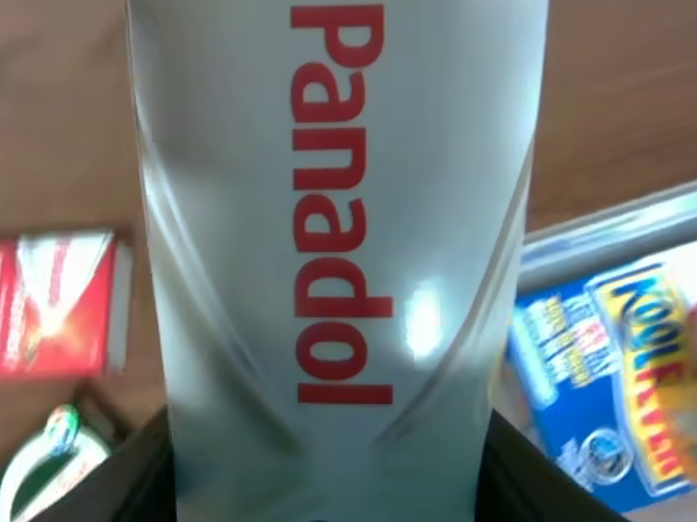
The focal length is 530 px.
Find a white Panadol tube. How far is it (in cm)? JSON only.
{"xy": [336, 66], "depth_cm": 6.1}
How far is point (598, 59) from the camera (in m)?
0.336
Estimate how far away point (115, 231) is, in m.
0.317
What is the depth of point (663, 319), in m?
0.250
